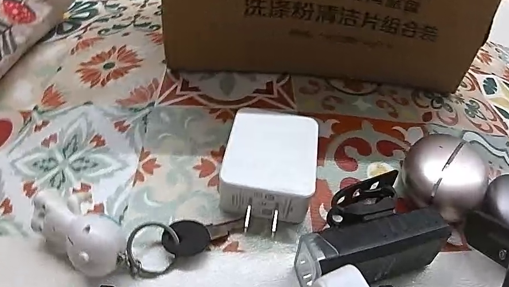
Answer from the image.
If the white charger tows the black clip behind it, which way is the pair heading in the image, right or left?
left
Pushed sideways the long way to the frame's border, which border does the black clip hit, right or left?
left
